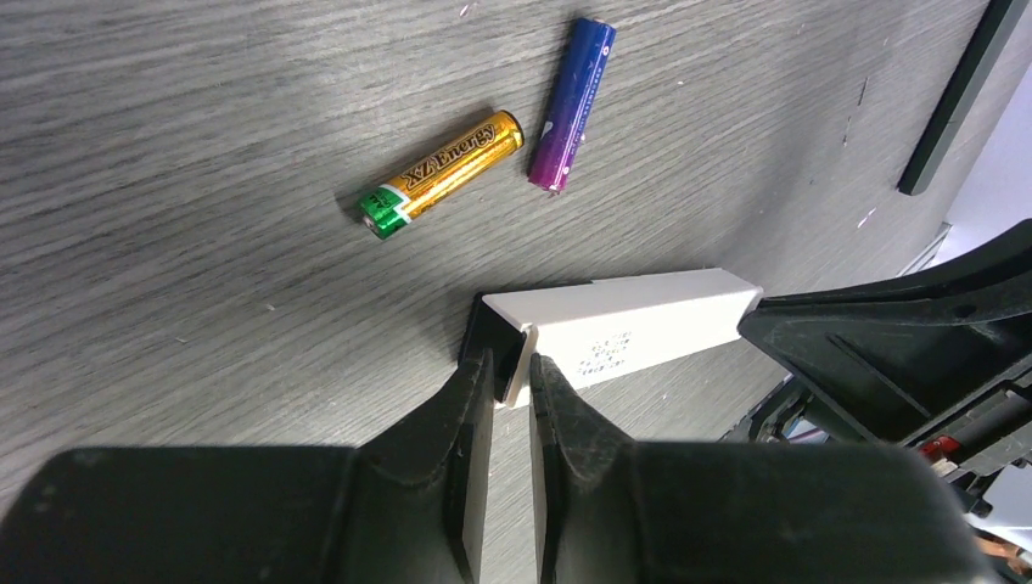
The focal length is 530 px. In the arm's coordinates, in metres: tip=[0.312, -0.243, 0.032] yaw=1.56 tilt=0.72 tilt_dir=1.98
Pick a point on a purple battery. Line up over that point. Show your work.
Purple battery: at (585, 57)
Going straight down, the gripper lands at: (498, 353)
Error right in the image ~ 0.033 m
Error up in the image ~ 0.074 m
Image right, in the arm's axes = (cos(yaw), sin(yaw)) = (cos(1.56), sin(1.56)) = (0.011, 1.000)
Image up, in the arm's axes = (-sin(yaw), cos(yaw)) = (-1.000, 0.011)
Move = error right * image right + error up * image up = 0.033 * (0.011, 1.000) + 0.074 * (-1.000, 0.011) = (-0.074, 0.034) m
New position = tip + move = (0.312, -0.243) + (-0.074, 0.034) = (0.238, -0.209) m
Distance to move = sqrt((-0.074)**2 + 0.034**2) = 0.081 m
Lined up to begin with (within 0.02 m)? 0.081 >= 0.02, so no
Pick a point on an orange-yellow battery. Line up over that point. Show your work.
Orange-yellow battery: at (410, 194)
Going straight down, the gripper lands at: (498, 353)
Error right in the image ~ -0.019 m
Error up in the image ~ 0.053 m
Image right, in the arm's axes = (cos(yaw), sin(yaw)) = (cos(1.56), sin(1.56)) = (0.011, 1.000)
Image up, in the arm's axes = (-sin(yaw), cos(yaw)) = (-1.000, 0.011)
Move = error right * image right + error up * image up = -0.019 * (0.011, 1.000) + 0.053 * (-1.000, 0.011) = (-0.053, -0.018) m
New position = tip + move = (0.312, -0.243) + (-0.053, -0.018) = (0.259, -0.261) m
Distance to move = sqrt((-0.053)**2 + (-0.018)**2) = 0.056 m
Lined up to begin with (within 0.02 m)? 0.056 >= 0.02, so no
